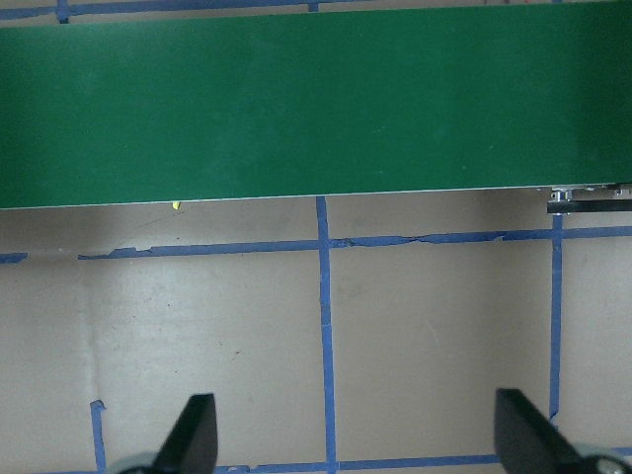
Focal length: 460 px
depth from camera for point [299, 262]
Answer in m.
0.471
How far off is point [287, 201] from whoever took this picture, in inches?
18.3
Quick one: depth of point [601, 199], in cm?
41.7
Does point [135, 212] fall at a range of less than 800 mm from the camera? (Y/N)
Y
